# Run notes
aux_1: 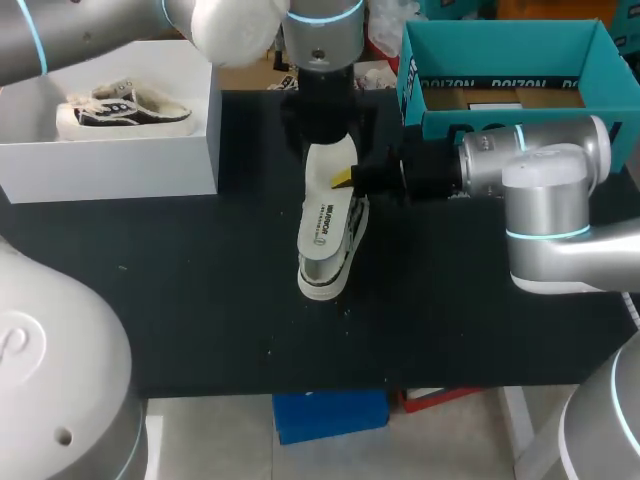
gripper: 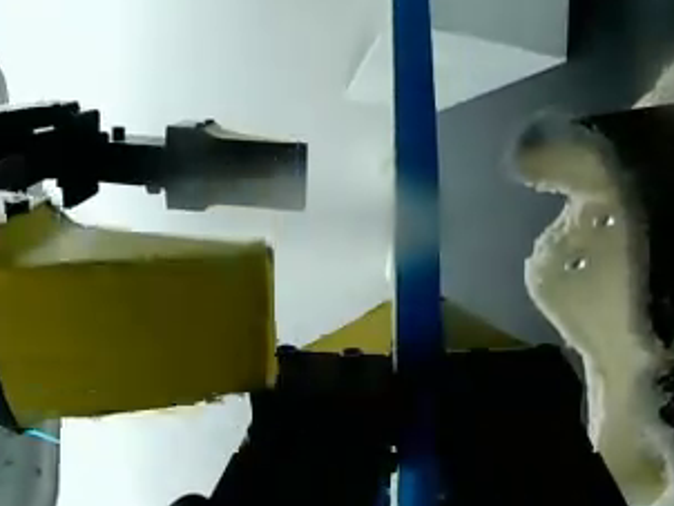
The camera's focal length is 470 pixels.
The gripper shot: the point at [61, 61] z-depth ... 1.45 m
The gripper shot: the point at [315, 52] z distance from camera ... 1.47 m
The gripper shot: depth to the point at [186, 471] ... 1.74 m
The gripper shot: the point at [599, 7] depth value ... 0.26 m
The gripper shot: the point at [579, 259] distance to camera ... 0.15 m
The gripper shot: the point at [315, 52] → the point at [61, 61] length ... 0.99 m
